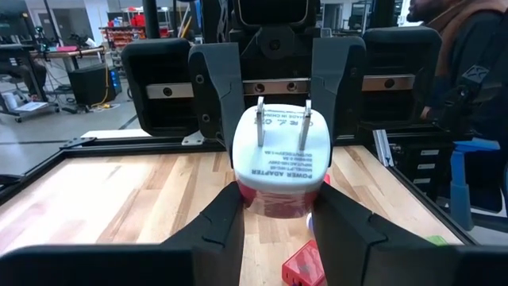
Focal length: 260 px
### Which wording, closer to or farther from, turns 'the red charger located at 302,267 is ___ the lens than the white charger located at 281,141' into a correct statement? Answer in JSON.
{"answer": "farther from"}

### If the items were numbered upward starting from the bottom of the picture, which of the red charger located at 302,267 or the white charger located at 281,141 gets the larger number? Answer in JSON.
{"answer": "the white charger"}

